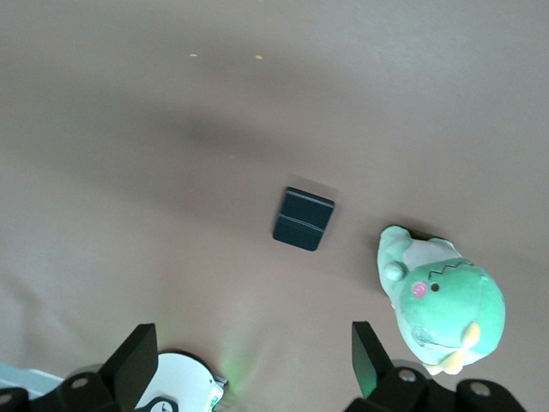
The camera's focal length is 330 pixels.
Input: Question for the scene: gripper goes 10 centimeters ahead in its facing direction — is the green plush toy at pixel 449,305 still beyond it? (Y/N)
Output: Y
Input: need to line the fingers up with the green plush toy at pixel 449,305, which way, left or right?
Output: right
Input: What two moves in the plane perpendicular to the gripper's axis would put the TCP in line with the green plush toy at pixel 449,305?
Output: 18.2 centimeters to the right, 5.5 centimeters down
